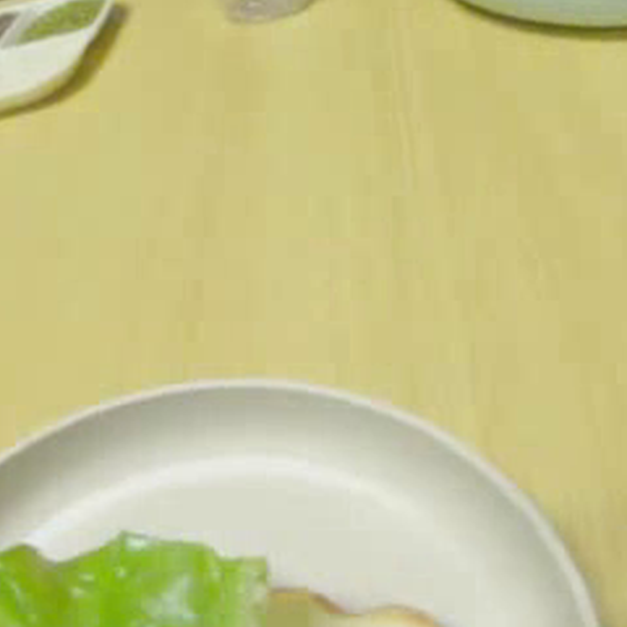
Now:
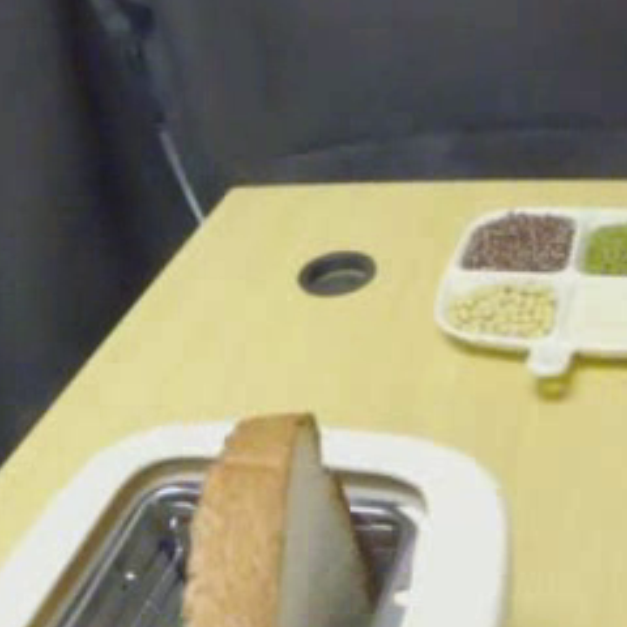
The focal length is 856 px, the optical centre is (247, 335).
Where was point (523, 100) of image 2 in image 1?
out of view
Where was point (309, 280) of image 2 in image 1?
out of view
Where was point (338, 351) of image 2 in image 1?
out of view
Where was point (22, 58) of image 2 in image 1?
out of view
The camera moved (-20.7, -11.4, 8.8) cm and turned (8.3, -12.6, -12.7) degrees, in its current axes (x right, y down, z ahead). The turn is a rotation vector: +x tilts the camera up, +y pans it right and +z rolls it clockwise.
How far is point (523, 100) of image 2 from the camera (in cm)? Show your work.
Same point in image 1: out of view, so can't triangulate
Estimated depth ≈ 71.4 cm
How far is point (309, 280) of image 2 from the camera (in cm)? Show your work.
Same point in image 1: out of view, so can't triangulate
Estimated depth ≈ 59.0 cm
